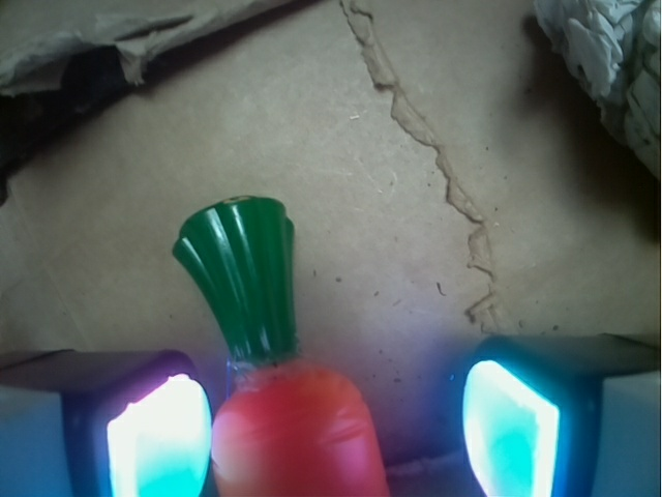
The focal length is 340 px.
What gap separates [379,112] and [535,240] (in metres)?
0.041

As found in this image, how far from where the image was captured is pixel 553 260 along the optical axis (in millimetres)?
67

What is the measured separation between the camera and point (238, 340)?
0.209 ft

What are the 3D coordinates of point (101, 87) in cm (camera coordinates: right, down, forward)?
(-4.6, -3.6, 7.0)

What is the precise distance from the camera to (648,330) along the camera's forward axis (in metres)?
0.064

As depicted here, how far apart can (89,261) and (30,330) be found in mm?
24

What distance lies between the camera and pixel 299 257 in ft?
0.235

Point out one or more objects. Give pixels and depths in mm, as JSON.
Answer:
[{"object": "carrot", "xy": [295, 430], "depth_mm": 54}]

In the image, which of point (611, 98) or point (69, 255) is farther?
point (69, 255)

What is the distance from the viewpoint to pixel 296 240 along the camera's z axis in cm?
7.2

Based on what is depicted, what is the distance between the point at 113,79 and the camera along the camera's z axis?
0.228 ft

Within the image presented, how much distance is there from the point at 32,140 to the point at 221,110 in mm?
46

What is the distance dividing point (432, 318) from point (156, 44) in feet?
0.250

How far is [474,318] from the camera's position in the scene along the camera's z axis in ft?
0.224

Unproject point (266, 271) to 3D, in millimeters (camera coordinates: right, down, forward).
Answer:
(-9, 3, 64)

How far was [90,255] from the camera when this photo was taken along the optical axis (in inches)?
2.95
